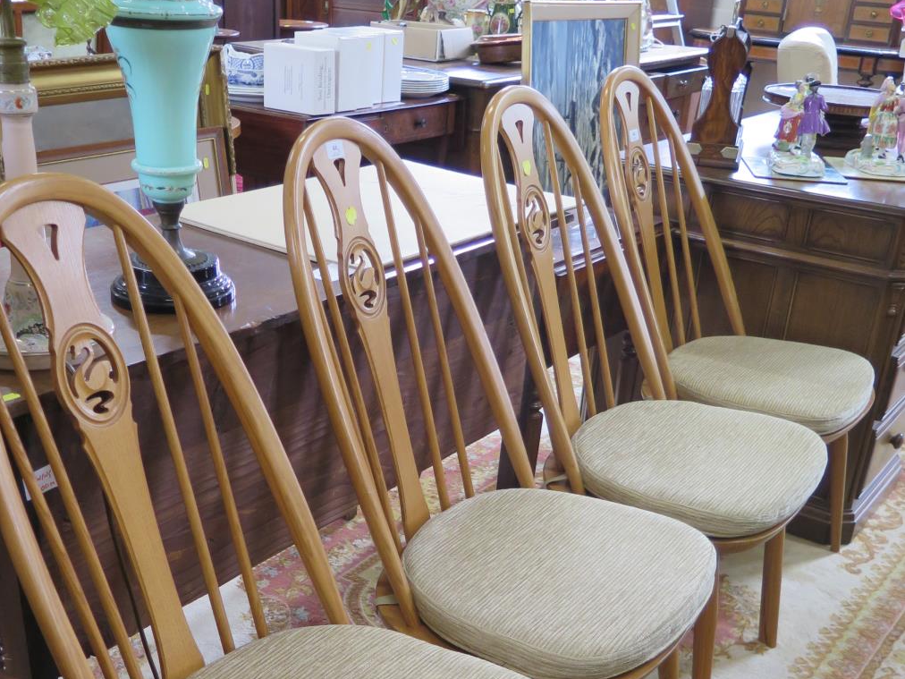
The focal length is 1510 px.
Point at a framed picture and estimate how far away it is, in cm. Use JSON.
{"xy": [88, 108], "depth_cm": 264.0}
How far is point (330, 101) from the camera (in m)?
3.312
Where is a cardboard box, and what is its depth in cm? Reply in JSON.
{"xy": [381, 55], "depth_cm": 332.5}
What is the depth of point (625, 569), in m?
1.967
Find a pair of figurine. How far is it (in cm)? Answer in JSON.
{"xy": [800, 132], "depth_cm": 284.3}
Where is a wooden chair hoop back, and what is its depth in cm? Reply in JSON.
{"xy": [108, 444], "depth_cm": 173.0}
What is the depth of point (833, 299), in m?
2.792
